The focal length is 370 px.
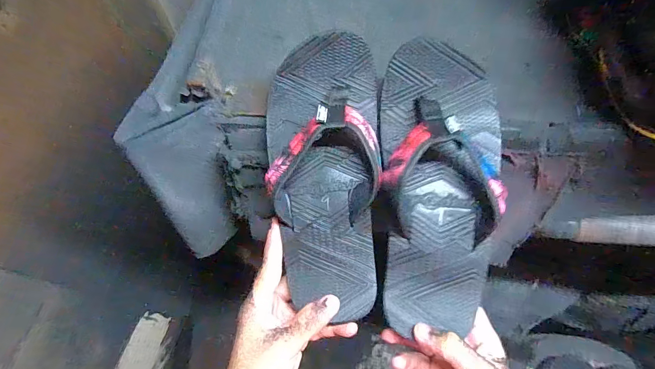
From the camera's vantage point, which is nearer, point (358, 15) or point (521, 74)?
point (521, 74)

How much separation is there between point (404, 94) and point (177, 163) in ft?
0.915

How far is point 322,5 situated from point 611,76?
32.9 cm

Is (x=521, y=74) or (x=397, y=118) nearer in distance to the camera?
(x=397, y=118)

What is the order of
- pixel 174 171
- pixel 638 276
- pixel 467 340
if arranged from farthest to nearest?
1. pixel 638 276
2. pixel 174 171
3. pixel 467 340

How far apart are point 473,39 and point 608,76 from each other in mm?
151

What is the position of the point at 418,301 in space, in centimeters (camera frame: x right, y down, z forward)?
(8.3, 10.6, 33.2)

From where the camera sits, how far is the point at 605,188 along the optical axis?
0.409 m

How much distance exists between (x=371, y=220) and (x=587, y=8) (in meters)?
0.287

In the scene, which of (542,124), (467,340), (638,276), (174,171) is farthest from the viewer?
(638,276)

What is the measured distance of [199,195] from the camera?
0.481m

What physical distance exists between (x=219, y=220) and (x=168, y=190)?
0.084 meters

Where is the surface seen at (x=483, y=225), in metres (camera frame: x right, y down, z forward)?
(0.136, 0.036, 0.320)

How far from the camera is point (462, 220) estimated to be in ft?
1.064

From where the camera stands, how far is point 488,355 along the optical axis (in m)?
0.313

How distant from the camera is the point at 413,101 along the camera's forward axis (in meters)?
0.346

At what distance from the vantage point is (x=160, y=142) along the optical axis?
1.388ft

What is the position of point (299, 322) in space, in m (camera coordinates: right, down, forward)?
(-0.024, 0.119, 0.313)

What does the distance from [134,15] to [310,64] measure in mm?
752

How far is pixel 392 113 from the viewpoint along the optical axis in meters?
0.352

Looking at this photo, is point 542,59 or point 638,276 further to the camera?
point 638,276

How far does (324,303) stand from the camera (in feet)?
1.058

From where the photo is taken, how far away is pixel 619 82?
32.2 centimetres
